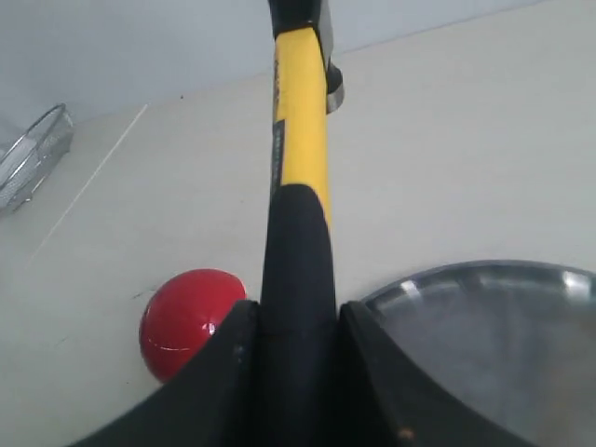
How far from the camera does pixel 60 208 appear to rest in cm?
83.9

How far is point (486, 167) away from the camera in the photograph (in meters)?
0.339

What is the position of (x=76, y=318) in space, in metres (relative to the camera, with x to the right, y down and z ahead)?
(-0.267, 0.136, 0.562)

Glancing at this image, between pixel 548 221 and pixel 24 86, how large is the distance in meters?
1.092

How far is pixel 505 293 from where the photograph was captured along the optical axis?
261 millimetres

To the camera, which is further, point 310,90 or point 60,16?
point 60,16

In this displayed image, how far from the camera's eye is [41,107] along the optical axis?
1081mm

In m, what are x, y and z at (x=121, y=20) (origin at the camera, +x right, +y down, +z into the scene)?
(-0.268, -0.284, 0.709)

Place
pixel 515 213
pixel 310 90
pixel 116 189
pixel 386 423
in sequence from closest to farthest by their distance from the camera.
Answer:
pixel 386 423 → pixel 310 90 → pixel 515 213 → pixel 116 189

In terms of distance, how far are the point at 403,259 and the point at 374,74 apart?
25.3cm

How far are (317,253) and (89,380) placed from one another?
449mm

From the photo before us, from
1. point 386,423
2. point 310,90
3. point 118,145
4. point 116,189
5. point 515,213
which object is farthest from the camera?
point 118,145

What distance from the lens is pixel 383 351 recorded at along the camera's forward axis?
0.089 m

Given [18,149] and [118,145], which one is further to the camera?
[18,149]

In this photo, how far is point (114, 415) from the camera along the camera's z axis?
1.357 feet

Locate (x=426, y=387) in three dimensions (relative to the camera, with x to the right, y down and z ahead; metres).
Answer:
(0.022, 0.030, 0.078)

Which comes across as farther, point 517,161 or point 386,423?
point 517,161

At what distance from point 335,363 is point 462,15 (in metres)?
0.458

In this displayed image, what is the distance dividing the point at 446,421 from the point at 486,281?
0.728 feet

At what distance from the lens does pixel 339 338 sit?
0.108 metres

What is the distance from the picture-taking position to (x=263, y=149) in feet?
1.780

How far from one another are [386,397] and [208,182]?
518mm

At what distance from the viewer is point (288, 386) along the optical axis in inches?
3.44
